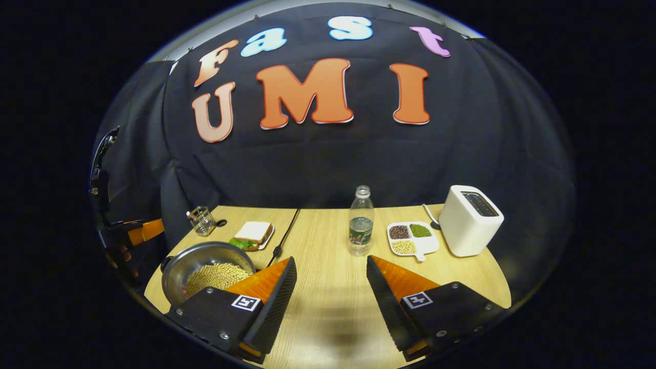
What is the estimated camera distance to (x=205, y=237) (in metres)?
0.52

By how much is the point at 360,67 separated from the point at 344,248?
2.207ft

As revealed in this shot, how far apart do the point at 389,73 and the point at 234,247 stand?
77.0 cm

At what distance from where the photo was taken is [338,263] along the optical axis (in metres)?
0.42

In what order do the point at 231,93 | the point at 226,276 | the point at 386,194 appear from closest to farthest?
the point at 226,276
the point at 231,93
the point at 386,194

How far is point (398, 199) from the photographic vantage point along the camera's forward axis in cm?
71.5

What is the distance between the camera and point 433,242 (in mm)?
419

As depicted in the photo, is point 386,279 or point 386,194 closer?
point 386,279

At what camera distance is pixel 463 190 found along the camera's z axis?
43.0cm

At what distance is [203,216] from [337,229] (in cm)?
57.5

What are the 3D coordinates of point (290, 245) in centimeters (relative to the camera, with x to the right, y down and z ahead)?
(-12.6, 20.9, 49.8)

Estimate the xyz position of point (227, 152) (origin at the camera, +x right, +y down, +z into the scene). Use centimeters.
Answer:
(-44.8, -17.8, 61.2)

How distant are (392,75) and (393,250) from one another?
639 mm

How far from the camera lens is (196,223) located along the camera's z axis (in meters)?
0.51

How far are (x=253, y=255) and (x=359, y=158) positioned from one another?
21.06 inches

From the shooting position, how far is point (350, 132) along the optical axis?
1.772ft

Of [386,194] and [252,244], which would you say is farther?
[386,194]

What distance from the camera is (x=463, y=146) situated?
0.51m

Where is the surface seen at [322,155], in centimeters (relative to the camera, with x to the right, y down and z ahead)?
(-2.8, -14.0, 60.4)

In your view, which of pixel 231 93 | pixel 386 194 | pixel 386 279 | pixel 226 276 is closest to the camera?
pixel 386 279

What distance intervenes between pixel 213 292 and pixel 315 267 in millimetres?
392

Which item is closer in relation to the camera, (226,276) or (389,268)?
(389,268)

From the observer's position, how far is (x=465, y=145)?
50.1 cm
